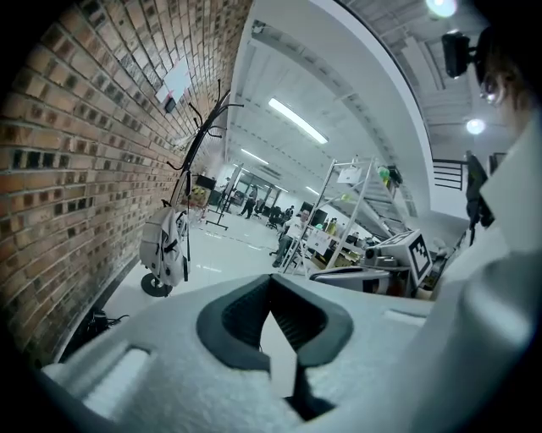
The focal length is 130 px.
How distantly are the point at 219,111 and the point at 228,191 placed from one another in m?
2.586

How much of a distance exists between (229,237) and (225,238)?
146mm

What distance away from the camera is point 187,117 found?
91.8 cm

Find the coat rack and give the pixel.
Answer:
[196, 139]

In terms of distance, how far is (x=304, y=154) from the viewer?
3.664m

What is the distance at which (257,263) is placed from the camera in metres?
2.305

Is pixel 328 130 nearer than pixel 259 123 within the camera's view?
Yes

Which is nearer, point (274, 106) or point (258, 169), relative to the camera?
point (274, 106)

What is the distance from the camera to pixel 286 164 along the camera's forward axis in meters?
4.493

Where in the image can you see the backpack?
(165, 246)

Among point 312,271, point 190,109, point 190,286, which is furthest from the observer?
point 312,271

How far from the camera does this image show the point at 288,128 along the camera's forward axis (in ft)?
8.955

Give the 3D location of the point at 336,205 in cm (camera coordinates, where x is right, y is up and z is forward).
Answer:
(96.0, 13.6, 175.2)

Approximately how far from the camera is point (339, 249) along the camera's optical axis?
1.114 metres

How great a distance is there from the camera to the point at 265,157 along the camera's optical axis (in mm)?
4367

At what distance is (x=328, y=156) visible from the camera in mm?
3082

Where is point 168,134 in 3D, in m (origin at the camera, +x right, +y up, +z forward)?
(-0.841, 0.671, 0.780)

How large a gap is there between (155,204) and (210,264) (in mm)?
1070

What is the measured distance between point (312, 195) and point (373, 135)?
3.353 m
